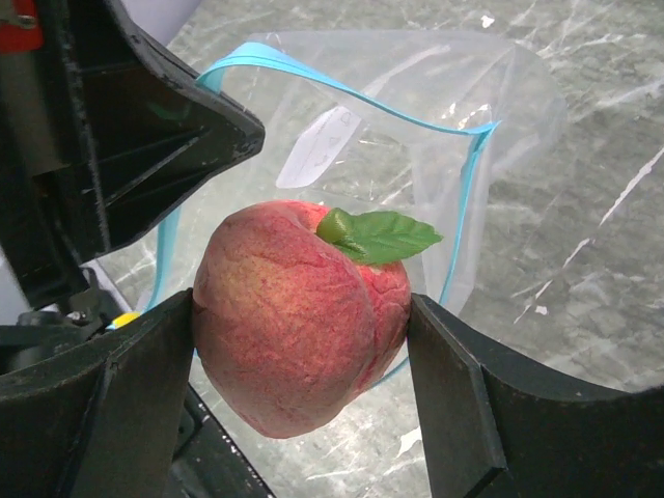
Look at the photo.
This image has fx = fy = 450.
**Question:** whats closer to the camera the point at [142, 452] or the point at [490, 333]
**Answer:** The point at [142, 452] is closest.

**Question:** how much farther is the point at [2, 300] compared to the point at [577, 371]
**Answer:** Something like 23.3 cm.

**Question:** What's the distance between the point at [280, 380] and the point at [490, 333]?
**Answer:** 26.5 cm

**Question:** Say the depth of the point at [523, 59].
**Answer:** Looks like 38.2 cm.

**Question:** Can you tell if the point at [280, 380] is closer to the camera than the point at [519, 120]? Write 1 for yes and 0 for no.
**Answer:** 1

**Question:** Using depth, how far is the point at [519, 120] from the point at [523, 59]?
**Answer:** My estimate is 5.7 cm.

